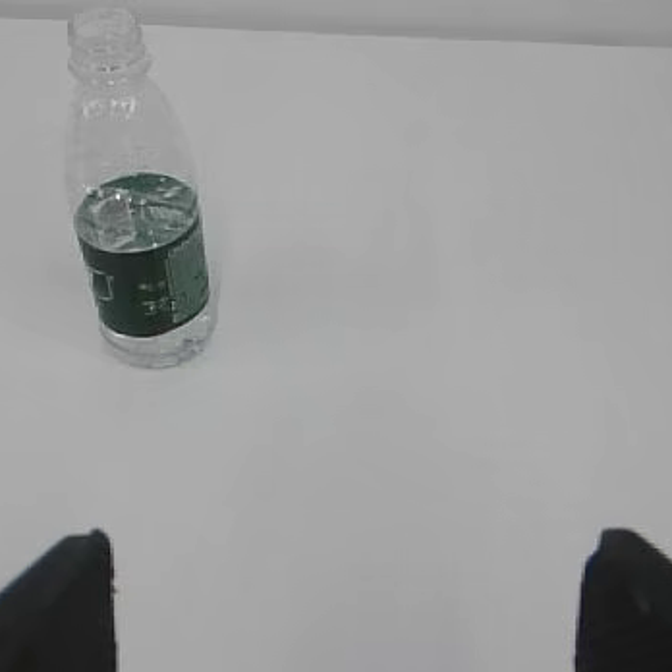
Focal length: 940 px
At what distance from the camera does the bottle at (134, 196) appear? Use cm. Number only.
41.2
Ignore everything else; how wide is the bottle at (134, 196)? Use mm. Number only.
55
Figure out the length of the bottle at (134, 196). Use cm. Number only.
16.5
